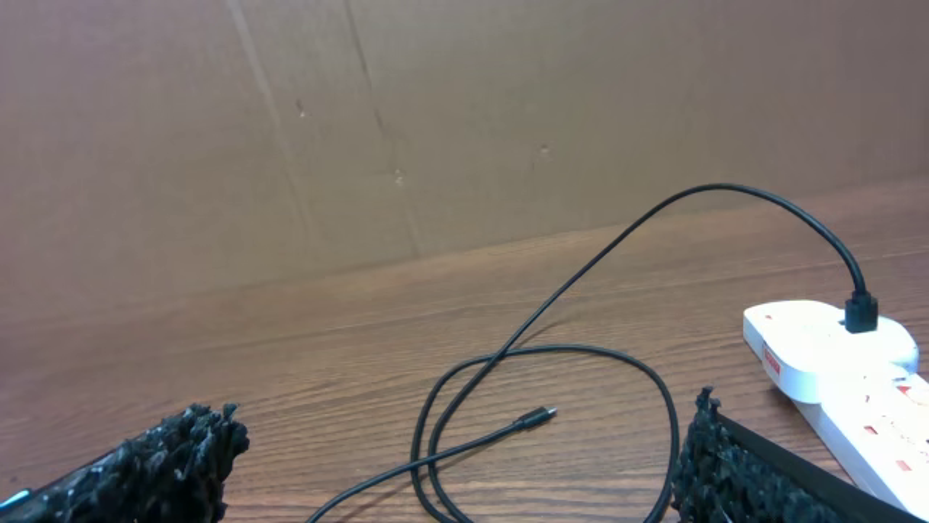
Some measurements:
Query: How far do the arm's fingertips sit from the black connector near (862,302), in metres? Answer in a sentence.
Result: The black connector near (862,302) sits 0.276 m from the gripper's fingertips.
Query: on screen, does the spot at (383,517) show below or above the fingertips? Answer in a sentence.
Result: The spot at (383,517) appears below the fingertips in the photo.
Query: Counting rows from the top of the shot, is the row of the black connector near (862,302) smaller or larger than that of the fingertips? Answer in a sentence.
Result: The row number is smaller for the black connector near (862,302).
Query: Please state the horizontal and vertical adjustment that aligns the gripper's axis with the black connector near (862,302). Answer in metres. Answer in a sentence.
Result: The in-plane displacement from the gripper axis to the black connector near (862,302) amounts to 0.221 m to the right and 0.057 m down.
